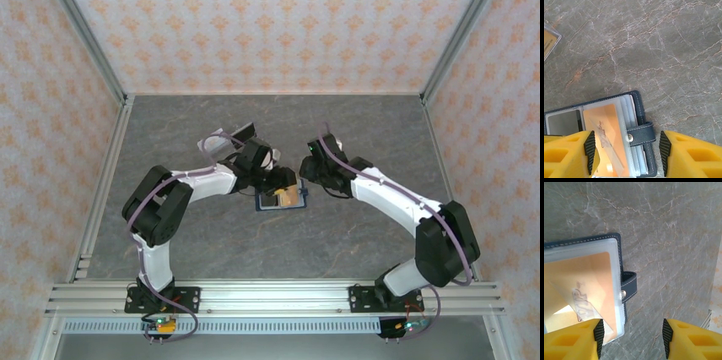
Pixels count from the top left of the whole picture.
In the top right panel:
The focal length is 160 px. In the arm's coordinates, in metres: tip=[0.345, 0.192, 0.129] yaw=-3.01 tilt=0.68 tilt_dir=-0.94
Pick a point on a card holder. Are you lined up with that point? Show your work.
Card holder: at (567, 123)
Going straight down, the gripper lands at: (660, 117)
Error right in the image ≈ -0.131 m
Error up in the image ≈ -0.013 m
Image right, in the arm's axes = (cos(yaw), sin(yaw)) = (cos(-3.01), sin(-3.01)) = (-0.991, -0.131)
Image up, in the arm's axes = (-sin(yaw), cos(yaw)) = (0.131, -0.991)
Move = error right × image right + error up × image up = -0.131 × (-0.991, -0.131) + (-0.013) × (0.131, -0.991) = (0.128, 0.030) m
Goal = tip + move = (0.345, 0.192) + (0.128, 0.030) = (0.473, 0.222) m
Length of the move = √(0.128² + 0.030²) = 0.131 m
Lined up (within 0.02 m)? 0.131 ≥ 0.02, so no
